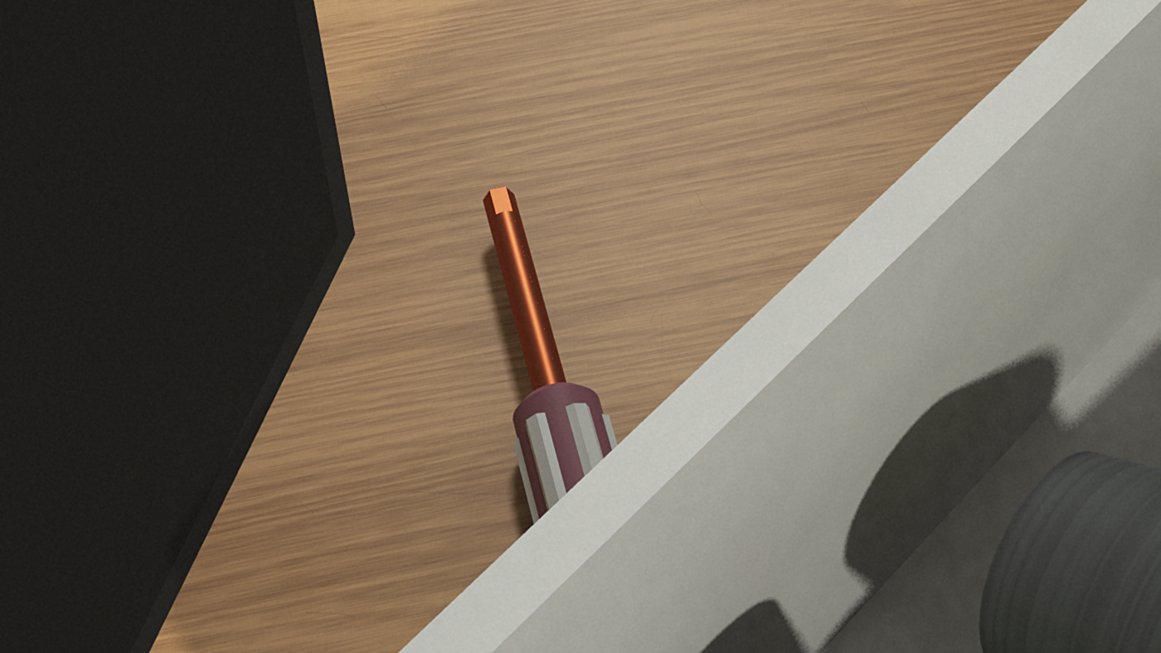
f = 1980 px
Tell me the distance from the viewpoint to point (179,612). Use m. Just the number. 0.524
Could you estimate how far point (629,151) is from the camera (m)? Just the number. 0.613
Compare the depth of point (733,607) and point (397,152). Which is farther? point (397,152)
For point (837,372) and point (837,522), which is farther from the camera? point (837,522)
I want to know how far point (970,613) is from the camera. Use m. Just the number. 0.516
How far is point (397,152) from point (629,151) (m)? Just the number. 0.072
